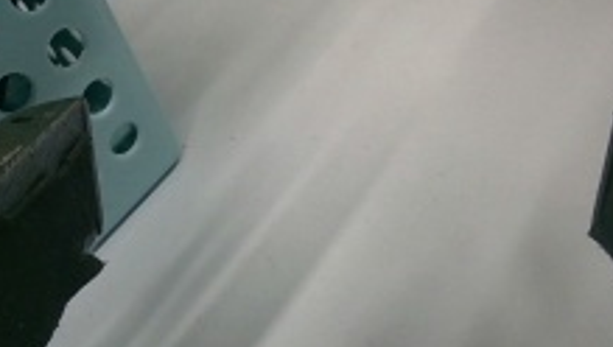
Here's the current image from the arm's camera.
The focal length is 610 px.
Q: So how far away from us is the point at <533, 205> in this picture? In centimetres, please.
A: 14.2
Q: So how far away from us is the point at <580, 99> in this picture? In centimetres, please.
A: 15.9
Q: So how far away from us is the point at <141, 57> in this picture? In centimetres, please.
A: 21.7
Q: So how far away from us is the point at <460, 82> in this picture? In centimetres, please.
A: 17.3
